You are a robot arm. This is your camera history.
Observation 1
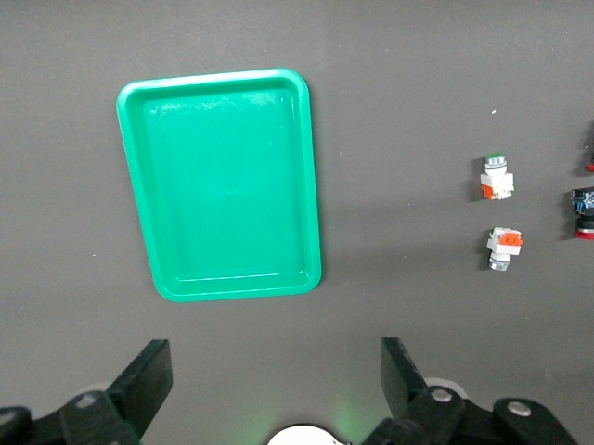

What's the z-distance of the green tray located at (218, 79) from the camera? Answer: Estimated at 48.4 centimeters.
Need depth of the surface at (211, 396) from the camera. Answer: The surface at (211, 396) sits about 66.3 centimeters away.
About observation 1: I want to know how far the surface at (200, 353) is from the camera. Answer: It's 63.5 centimeters away.
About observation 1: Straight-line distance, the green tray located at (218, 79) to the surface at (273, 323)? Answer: The distance is about 39.3 centimeters.
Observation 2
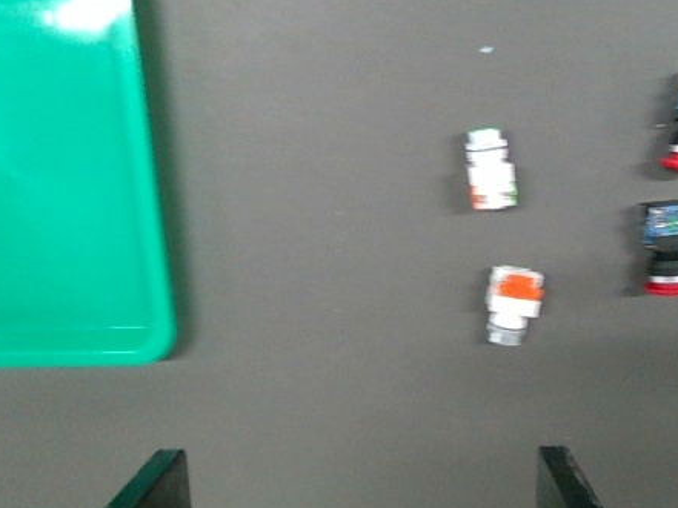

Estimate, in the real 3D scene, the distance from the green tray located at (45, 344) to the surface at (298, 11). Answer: About 35.8 centimeters, straight-line.
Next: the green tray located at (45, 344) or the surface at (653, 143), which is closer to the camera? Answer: The surface at (653, 143), I think.
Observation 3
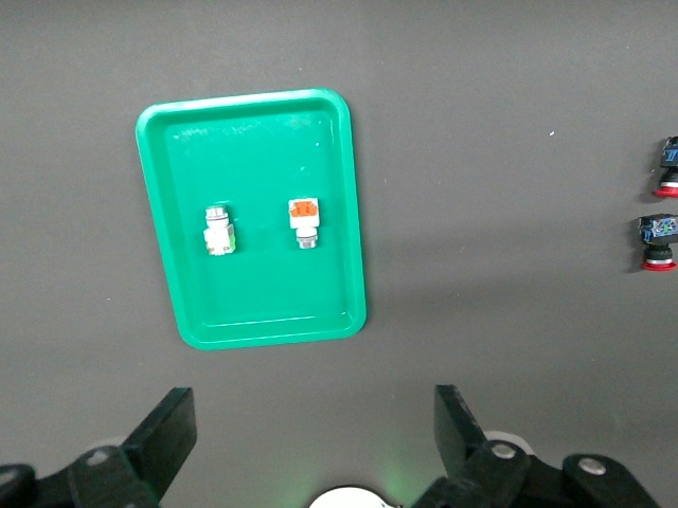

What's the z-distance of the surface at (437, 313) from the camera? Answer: The surface at (437, 313) sits about 60.5 centimeters away.
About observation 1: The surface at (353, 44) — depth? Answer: The camera is 48.9 centimeters from the surface at (353, 44).
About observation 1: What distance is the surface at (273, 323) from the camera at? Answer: 61.6 centimeters.
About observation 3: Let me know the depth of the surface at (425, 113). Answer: Depth: 52.7 centimeters.
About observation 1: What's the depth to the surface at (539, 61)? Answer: 49.5 centimeters, roughly.
